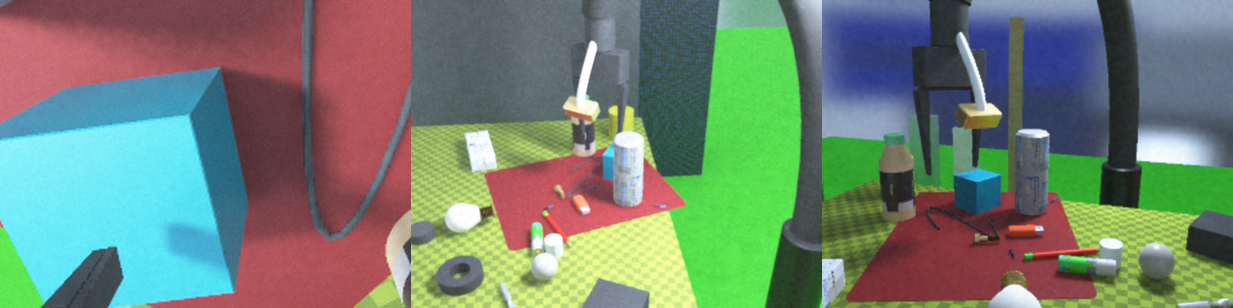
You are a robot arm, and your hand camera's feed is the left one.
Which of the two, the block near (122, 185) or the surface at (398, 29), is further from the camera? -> The surface at (398, 29) is further.
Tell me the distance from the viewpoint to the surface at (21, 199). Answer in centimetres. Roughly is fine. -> Its depth is about 12 centimetres.
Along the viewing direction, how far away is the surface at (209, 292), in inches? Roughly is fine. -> 5 inches from the camera.
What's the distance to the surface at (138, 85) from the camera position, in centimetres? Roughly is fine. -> The surface at (138, 85) sits about 15 centimetres away.
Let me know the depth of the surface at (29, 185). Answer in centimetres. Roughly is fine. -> Roughly 12 centimetres.
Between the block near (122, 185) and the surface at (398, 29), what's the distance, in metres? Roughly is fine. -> Approximately 0.10 metres.
